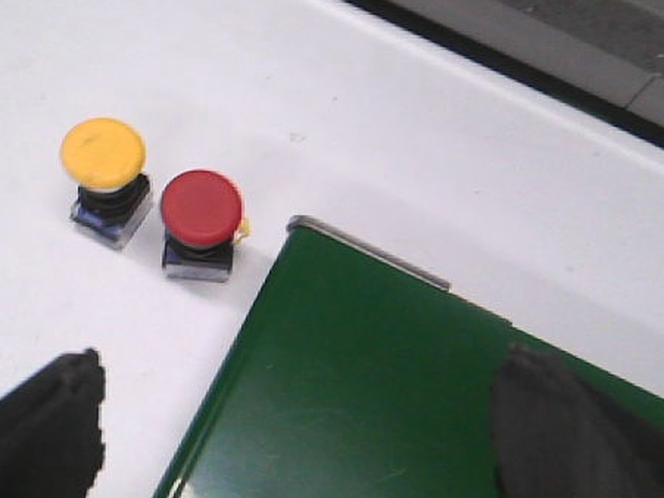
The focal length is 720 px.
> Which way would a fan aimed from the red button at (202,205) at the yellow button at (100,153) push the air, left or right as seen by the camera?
left
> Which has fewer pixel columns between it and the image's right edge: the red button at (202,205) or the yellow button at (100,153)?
the red button
